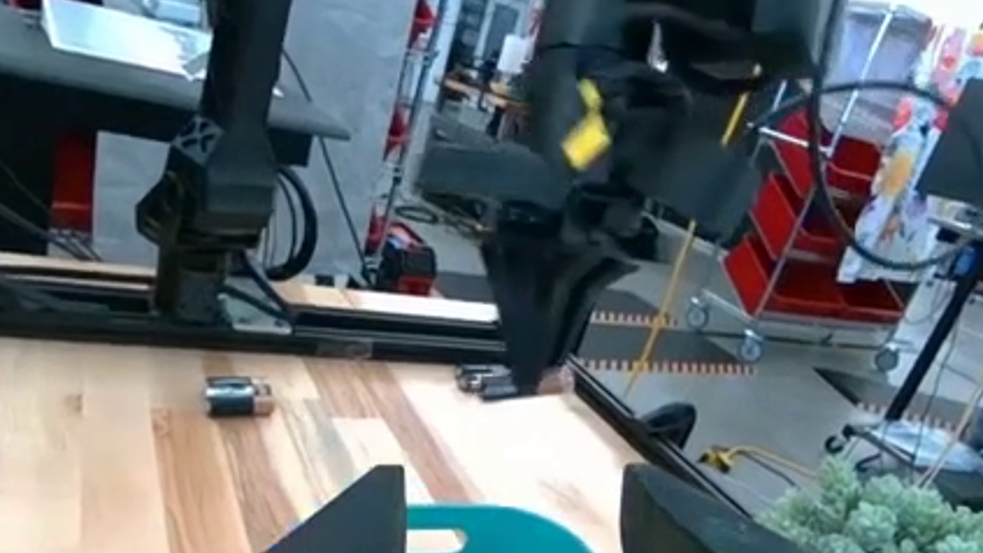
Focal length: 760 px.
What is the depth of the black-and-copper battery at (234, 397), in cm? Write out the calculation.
Physical size ≈ 4.9 cm
Opposite edges: (205, 397), (273, 397)
Apparent size = 273 − 205 = 68 px
Depth = focal length × physical size ÷ apparent size = 760 × 4.9 ÷ 68 = 54.8 cm
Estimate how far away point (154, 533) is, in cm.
41.4
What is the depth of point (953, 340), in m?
3.347
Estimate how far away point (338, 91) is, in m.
2.213
